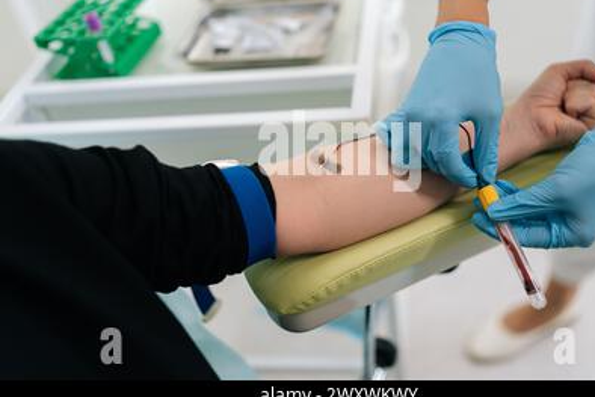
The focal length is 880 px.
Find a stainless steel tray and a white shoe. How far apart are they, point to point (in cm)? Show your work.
Stainless steel tray: pixel (266, 24), depth ≈ 118.1 cm
White shoe: pixel (509, 340), depth ≈ 132.3 cm
Gap across the image ≈ 57.6 cm
Depth gap = 132.3 − 118.1 = 14.2 cm
Straight-line distance = √(gap across the image² + depth gap²) = √(57.6² + 14.2²) = 59.3 cm
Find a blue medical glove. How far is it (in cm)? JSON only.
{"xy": [450, 104], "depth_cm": 80.1}
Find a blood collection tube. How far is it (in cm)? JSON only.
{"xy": [514, 251], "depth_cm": 76.3}
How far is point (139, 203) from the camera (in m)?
0.73
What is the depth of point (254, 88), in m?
1.06
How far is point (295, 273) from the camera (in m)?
0.76
